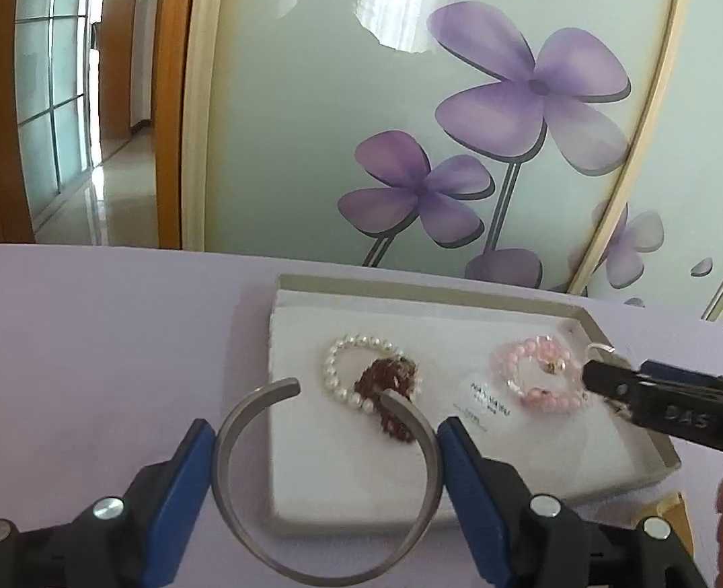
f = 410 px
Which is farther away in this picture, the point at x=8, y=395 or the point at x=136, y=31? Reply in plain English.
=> Between the point at x=136, y=31 and the point at x=8, y=395, the one that lies farther from the camera is the point at x=136, y=31.
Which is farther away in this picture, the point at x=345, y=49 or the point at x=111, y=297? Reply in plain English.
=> Between the point at x=111, y=297 and the point at x=345, y=49, the one that lies farther from the camera is the point at x=345, y=49.
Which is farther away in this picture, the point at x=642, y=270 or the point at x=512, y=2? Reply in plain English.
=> Between the point at x=512, y=2 and the point at x=642, y=270, the one that lies farther from the camera is the point at x=642, y=270.
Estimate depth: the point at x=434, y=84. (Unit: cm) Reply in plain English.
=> Seen from the camera, the point at x=434, y=84 lies at a depth of 59.5 cm.
